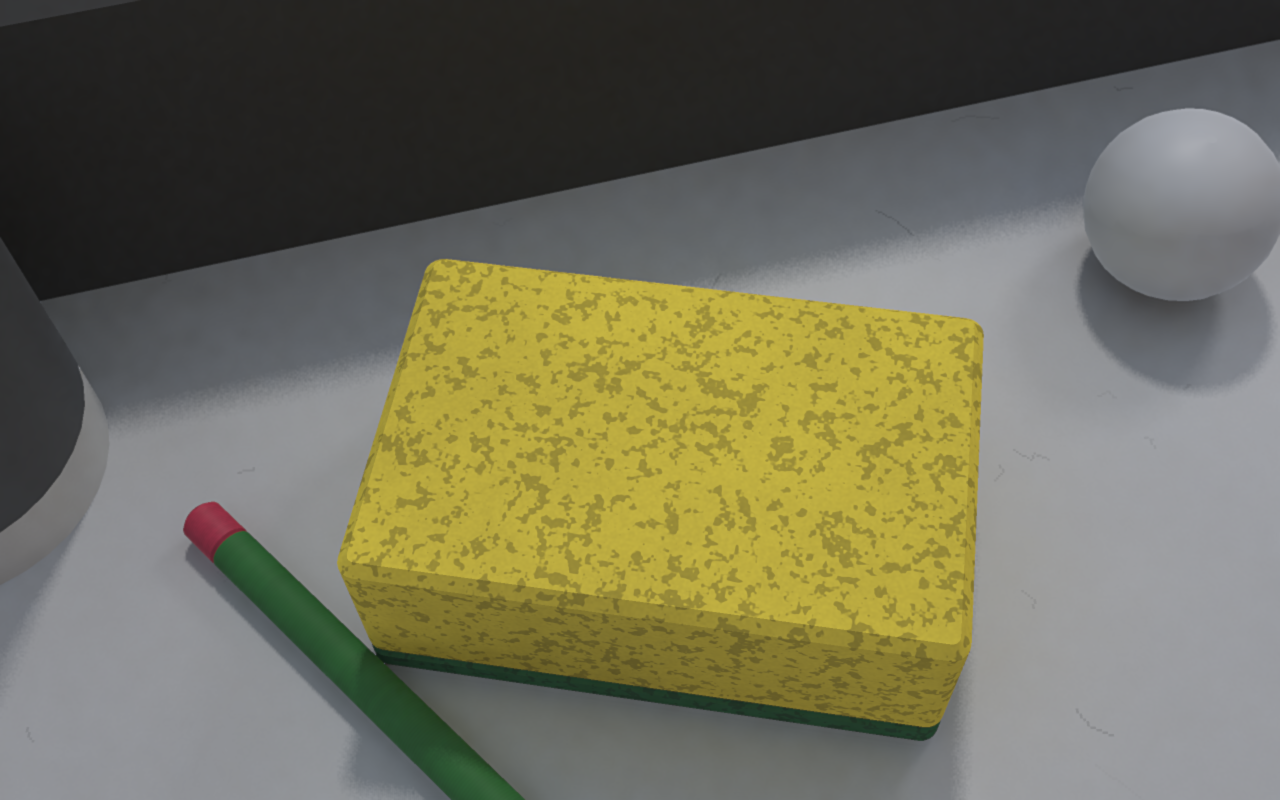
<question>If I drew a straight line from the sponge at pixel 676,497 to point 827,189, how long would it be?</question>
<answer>116 mm</answer>
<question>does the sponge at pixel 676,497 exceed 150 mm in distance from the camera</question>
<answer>Yes</answer>
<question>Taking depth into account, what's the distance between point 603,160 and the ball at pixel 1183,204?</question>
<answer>125 mm</answer>
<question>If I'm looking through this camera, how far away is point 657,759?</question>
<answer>261 mm</answer>
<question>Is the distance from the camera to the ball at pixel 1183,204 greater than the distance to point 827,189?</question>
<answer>No</answer>
